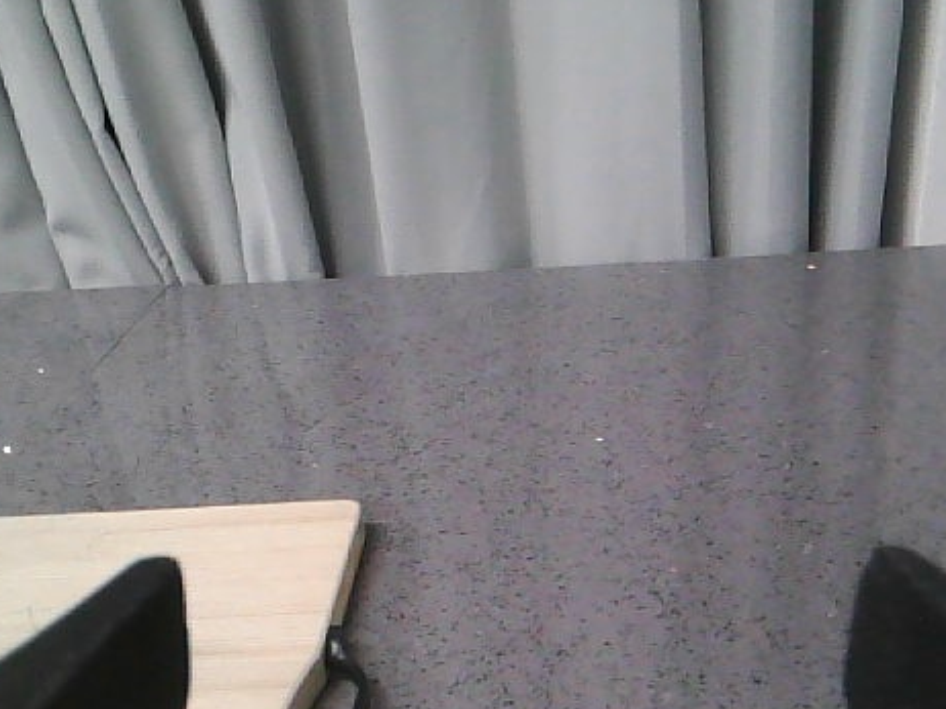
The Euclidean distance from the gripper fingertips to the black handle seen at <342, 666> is 300 mm.
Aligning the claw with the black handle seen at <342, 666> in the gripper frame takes 72 mm to the left and 183 mm down.
